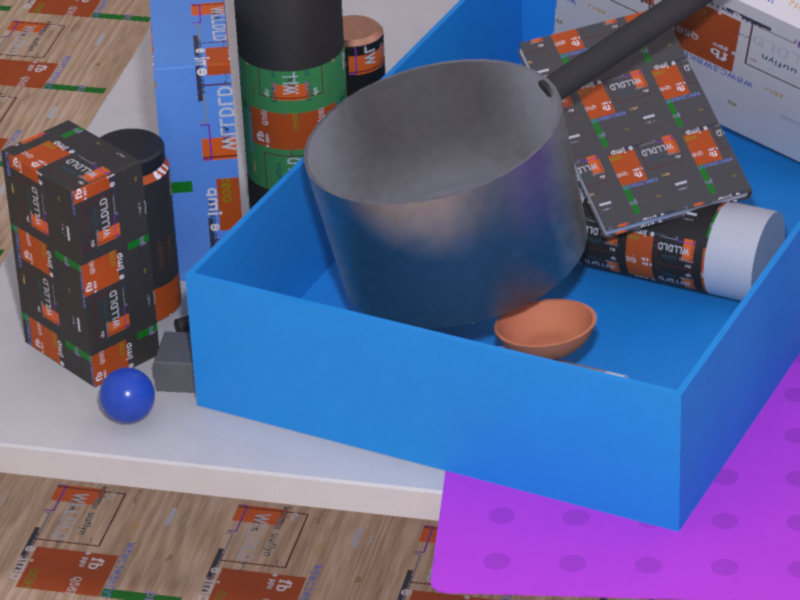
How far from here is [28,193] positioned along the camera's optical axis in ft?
7.68

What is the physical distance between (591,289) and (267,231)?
0.27 m

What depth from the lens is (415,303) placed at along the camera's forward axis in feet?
7.50

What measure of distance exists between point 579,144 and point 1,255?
143.7 centimetres

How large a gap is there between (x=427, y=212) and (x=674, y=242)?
0.897 ft

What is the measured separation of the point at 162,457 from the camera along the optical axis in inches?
90.75

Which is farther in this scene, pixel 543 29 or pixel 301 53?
pixel 543 29

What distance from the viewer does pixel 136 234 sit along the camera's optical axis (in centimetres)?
235.1

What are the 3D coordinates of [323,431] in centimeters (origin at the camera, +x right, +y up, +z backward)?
(-5.8, -9.9, -231.2)

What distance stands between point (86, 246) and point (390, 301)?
0.773ft

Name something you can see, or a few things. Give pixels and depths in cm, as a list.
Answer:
- block (174, 364): 236.1 cm
- ball (127, 395): 231.7 cm

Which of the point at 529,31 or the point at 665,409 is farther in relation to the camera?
the point at 529,31

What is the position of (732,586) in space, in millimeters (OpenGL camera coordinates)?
(234, -201, -2147)

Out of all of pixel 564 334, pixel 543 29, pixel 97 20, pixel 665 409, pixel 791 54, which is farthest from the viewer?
pixel 97 20

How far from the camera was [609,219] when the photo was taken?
2.40 metres

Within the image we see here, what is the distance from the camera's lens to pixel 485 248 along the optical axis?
7.395ft

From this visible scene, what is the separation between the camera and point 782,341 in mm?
2336

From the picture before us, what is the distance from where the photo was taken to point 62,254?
2338mm
